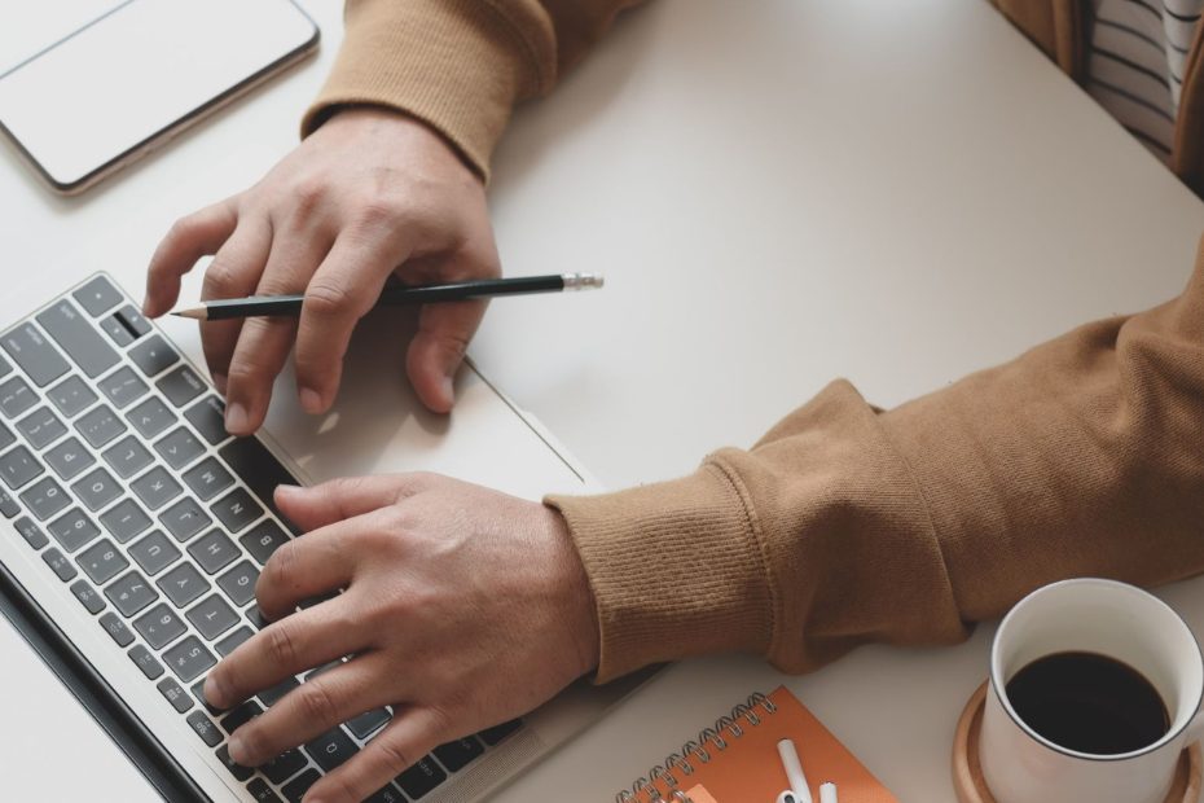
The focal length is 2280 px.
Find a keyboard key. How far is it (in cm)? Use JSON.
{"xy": [78, 338], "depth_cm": 96.2}
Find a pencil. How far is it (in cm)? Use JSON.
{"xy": [398, 297], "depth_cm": 96.3}
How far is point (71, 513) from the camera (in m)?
0.92
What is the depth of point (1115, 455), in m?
0.89
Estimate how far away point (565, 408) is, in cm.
96.2
